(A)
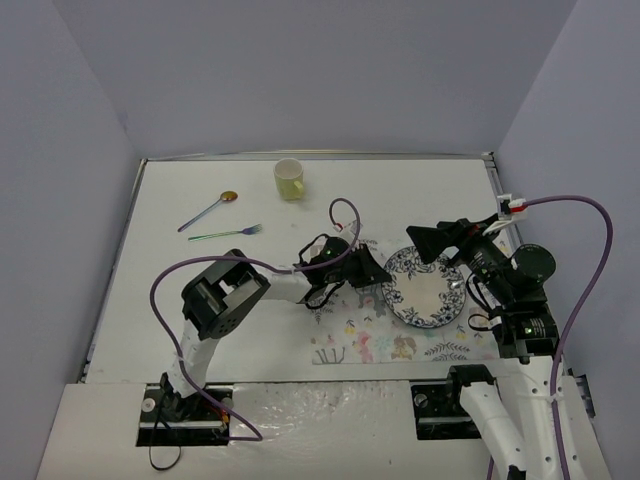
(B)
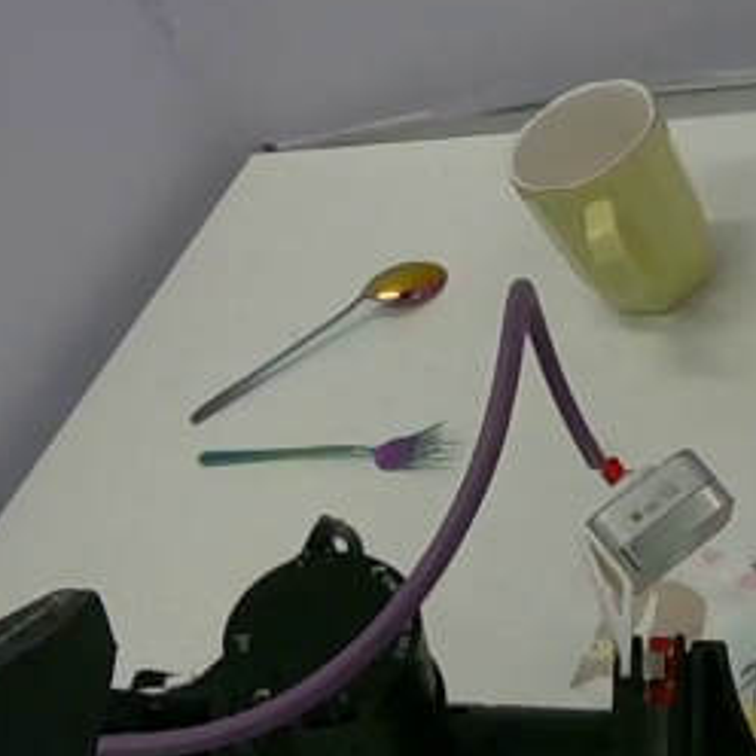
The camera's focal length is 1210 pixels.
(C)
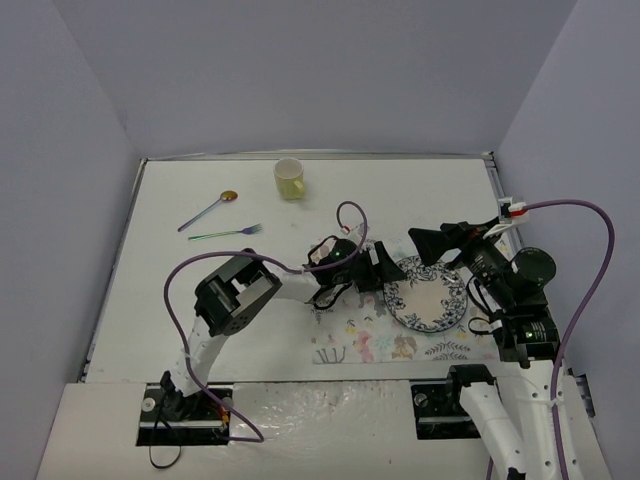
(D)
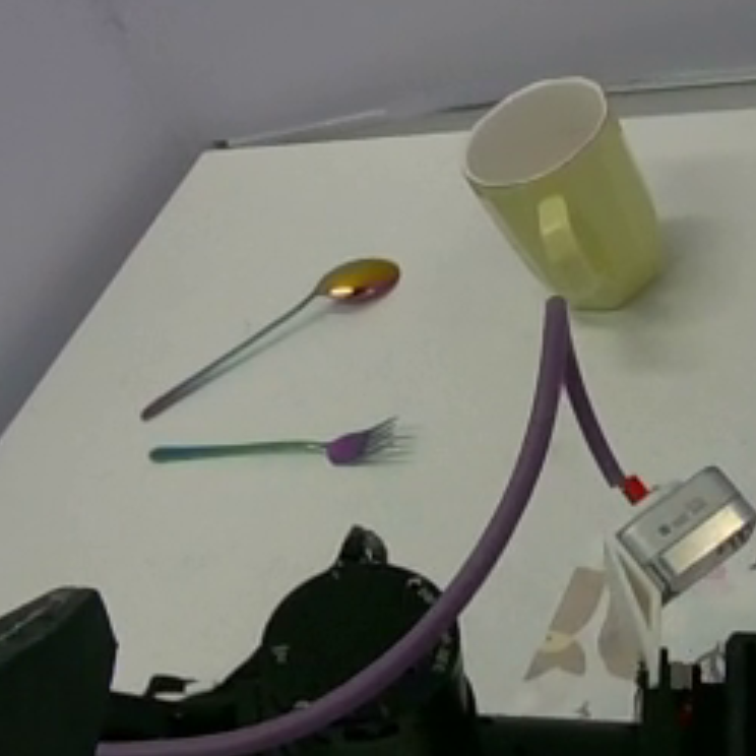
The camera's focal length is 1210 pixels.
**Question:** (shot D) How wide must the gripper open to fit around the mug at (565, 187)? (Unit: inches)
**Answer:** 3 inches

